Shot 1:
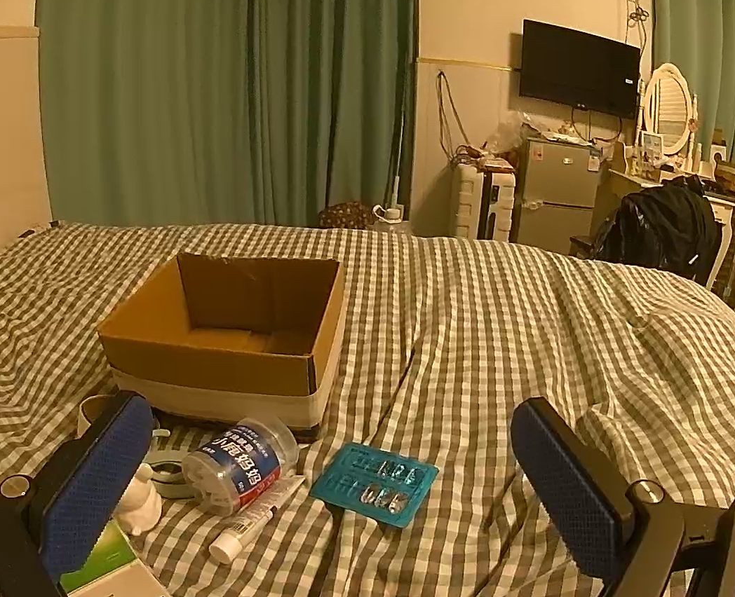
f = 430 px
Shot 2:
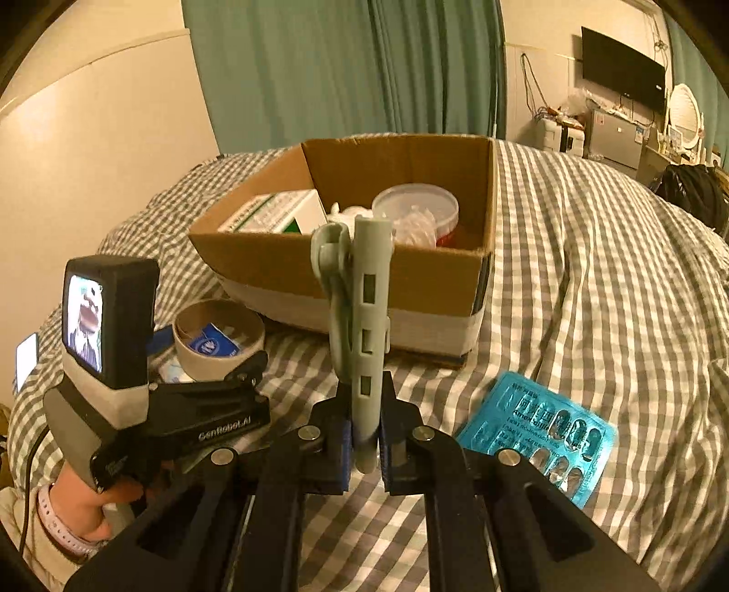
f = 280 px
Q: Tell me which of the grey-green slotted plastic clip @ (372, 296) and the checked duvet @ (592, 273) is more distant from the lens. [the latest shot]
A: checked duvet
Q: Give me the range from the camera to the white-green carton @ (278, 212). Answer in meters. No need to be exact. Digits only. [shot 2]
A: 0.2
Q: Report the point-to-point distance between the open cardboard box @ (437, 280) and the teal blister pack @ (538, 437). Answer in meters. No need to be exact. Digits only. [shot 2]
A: 0.1
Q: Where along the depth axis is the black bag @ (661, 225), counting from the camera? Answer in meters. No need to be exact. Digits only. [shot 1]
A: 1.2
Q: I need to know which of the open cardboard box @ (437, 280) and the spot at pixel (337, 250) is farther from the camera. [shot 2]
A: open cardboard box @ (437, 280)
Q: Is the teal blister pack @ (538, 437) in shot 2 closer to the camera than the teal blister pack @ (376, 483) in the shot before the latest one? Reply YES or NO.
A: YES
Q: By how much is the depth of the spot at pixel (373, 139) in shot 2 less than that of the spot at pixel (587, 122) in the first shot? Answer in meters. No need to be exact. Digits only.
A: 1.8
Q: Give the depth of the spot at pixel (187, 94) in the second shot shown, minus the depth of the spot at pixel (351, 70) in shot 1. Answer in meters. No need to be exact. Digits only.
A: -1.7
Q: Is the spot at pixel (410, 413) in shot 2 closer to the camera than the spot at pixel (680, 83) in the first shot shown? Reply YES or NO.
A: YES
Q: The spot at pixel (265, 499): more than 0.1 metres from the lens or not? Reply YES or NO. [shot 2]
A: NO
